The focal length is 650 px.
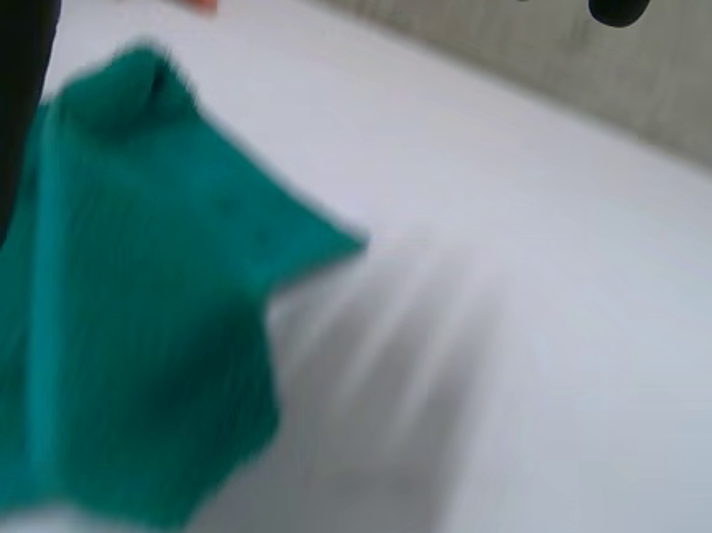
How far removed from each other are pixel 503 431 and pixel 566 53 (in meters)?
0.447

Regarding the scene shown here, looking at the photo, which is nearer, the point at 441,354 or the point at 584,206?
the point at 441,354

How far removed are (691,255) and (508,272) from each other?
0.172 metres

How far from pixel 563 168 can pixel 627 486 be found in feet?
0.932

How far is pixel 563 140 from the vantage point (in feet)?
1.861

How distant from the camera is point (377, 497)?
264 mm

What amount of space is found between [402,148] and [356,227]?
0.117m

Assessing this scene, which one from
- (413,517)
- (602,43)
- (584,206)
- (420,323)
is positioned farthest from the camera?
(602,43)

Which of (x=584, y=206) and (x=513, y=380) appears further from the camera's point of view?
(x=584, y=206)

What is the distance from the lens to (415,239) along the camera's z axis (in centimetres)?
37.5

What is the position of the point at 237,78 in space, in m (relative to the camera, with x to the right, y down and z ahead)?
(-0.088, -0.141, 0.471)

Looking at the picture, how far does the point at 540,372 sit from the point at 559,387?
0.011 m

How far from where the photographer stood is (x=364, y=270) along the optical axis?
0.341 m

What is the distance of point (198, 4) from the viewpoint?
56.7 centimetres

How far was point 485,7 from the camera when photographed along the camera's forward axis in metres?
0.630

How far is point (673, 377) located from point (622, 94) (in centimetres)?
35.8

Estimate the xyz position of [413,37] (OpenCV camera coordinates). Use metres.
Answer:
(0.061, -0.243, 0.673)

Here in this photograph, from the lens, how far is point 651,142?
63.1 cm

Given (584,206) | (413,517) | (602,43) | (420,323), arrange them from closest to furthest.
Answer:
(413,517) < (420,323) < (584,206) < (602,43)

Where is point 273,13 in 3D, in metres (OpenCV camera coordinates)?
(-0.080, -0.247, 0.614)

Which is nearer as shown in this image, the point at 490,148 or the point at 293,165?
the point at 293,165

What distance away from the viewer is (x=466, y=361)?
0.320m

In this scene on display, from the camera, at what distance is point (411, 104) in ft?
1.743
